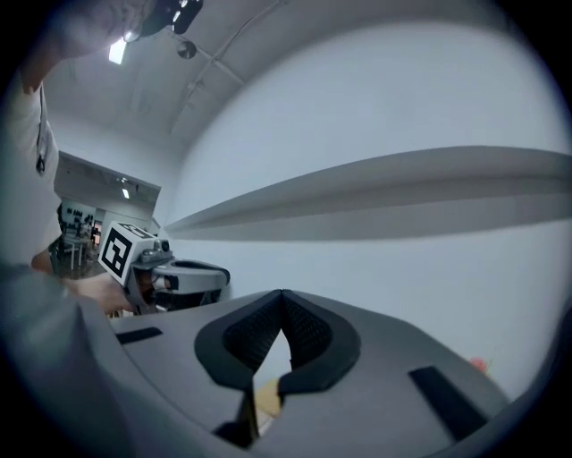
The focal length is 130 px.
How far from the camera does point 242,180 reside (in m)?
0.540

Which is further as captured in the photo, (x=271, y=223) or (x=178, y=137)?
(x=178, y=137)

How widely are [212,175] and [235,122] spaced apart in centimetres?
46.4

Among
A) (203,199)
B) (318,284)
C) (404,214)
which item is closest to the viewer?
(404,214)

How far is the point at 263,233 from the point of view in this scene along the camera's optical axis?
0.638m

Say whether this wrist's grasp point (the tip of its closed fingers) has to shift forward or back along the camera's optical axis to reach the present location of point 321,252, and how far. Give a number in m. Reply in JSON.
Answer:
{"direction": "forward", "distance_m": 0.351}

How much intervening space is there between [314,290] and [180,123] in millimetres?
3046

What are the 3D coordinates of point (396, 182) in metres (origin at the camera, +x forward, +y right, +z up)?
(0.333, 0.338, 0.134)

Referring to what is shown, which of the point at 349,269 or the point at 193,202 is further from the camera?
the point at 193,202

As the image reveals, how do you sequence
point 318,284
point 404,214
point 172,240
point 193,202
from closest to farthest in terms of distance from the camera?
point 404,214, point 318,284, point 193,202, point 172,240

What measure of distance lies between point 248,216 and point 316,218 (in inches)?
15.60

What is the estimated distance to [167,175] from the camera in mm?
1872

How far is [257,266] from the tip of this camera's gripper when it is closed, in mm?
537

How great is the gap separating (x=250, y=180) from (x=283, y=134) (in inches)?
8.58

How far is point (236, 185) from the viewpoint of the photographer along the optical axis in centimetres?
55.9

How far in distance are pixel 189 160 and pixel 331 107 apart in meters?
2.024

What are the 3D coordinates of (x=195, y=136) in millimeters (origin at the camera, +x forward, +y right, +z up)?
(2007, -1708, 1702)

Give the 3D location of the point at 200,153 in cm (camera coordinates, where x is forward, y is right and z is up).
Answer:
(121.0, -90.7, 77.9)

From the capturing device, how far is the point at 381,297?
316 mm

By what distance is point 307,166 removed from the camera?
1.168ft

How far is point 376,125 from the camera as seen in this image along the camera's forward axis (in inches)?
10.26

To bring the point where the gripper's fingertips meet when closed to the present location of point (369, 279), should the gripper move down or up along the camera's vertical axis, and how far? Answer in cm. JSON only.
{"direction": "down", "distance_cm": 10.6}

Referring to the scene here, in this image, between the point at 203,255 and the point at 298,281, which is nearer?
the point at 298,281

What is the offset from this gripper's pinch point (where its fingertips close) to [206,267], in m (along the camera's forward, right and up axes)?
(0.083, -0.117, -0.011)

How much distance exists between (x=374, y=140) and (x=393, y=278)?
0.372m

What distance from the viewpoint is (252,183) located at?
0.490 meters

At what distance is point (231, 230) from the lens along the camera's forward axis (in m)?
0.800
